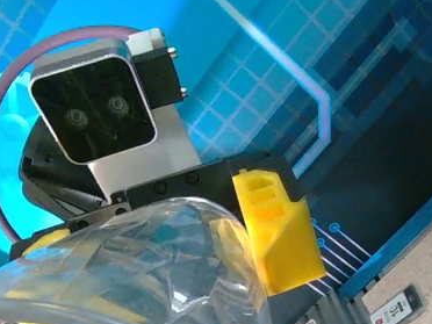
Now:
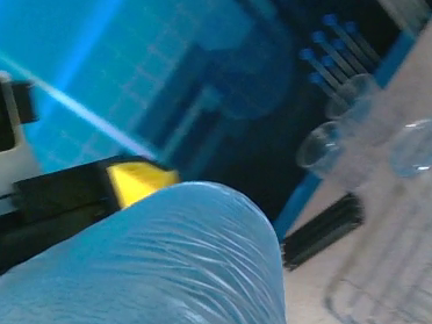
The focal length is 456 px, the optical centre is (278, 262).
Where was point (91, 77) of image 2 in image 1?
[278, 1]
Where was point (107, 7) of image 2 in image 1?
out of view
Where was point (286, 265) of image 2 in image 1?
out of view
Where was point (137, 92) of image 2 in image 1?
[324, 21]
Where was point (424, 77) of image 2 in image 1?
out of view
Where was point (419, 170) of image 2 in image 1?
out of view
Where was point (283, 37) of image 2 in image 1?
out of view
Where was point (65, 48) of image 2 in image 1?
out of view
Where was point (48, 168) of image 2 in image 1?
[220, 100]
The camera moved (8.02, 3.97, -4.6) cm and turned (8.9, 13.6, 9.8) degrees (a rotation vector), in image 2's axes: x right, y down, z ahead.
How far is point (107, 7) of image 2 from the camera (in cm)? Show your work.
In image 1: out of view, so can't triangulate
Depth by eye: about 64.6 cm
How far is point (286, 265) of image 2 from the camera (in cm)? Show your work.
In image 1: out of view, so can't triangulate
Depth by eye: about 73.1 cm
